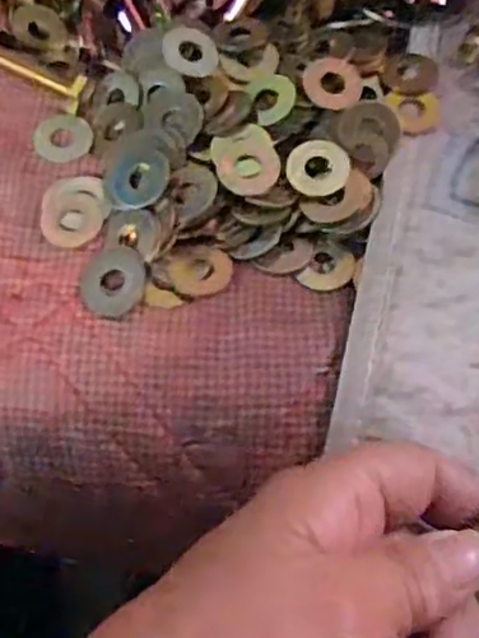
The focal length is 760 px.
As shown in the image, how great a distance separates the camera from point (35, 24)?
0.332 meters

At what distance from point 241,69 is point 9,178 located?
0.106 m

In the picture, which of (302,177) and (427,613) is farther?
(302,177)

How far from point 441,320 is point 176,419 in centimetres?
10.1

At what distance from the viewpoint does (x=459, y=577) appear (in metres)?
0.201

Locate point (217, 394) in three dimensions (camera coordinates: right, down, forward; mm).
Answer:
(-8, 26, 268)

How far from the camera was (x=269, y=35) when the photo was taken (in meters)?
0.324

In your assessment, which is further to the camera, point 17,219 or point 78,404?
point 17,219

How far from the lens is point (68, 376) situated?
27.2 cm

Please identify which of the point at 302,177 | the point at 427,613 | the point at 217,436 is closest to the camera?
the point at 427,613

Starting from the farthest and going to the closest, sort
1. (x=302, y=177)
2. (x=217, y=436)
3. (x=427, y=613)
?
(x=302, y=177), (x=217, y=436), (x=427, y=613)

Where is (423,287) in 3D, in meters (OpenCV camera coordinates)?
(0.067, -0.012, 0.277)

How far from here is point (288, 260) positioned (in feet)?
0.962

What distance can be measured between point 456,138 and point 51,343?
0.180 m

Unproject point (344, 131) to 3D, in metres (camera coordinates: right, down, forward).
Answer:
(0.042, -0.075, 0.301)

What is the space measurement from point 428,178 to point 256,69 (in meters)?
0.085

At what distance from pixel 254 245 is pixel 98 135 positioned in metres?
0.086

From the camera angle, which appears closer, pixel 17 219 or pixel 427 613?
pixel 427 613

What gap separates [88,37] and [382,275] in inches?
6.61

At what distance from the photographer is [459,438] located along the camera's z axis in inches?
10.06

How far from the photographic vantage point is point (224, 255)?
11.47 inches

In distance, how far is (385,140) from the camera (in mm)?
301

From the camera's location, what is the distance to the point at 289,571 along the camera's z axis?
0.578 ft
